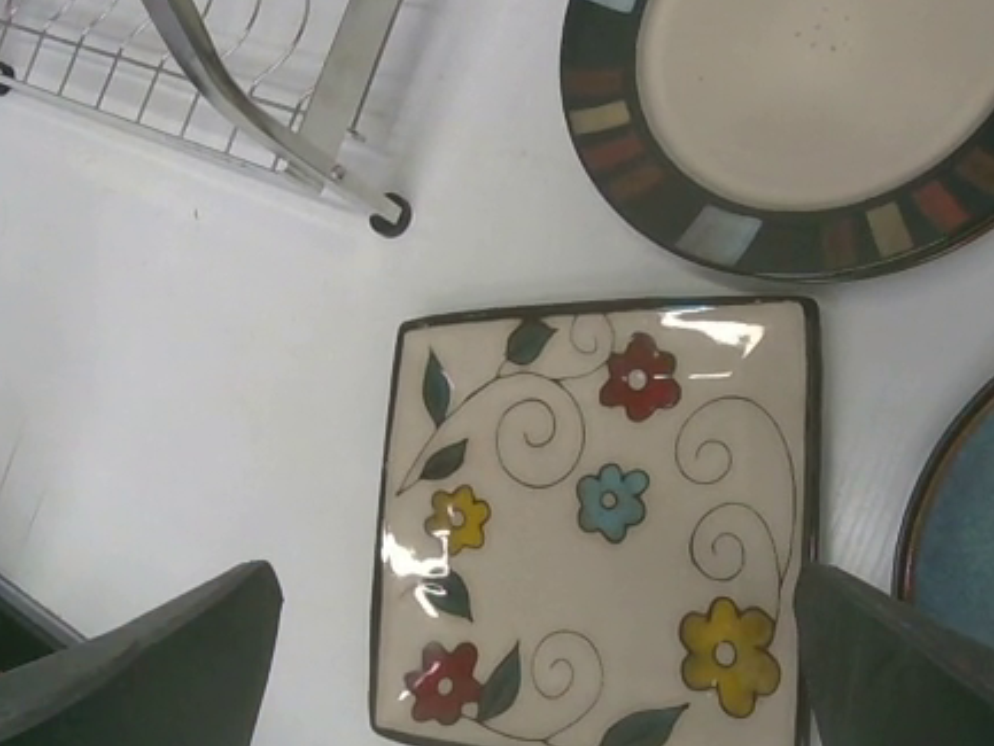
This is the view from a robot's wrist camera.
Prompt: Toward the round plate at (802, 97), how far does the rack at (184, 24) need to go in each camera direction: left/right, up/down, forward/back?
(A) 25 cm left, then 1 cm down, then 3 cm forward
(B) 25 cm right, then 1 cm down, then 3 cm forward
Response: B

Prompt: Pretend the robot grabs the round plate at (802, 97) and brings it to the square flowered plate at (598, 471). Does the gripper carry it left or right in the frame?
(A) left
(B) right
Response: A

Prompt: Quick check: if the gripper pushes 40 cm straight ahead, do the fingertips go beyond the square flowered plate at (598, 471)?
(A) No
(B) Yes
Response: B

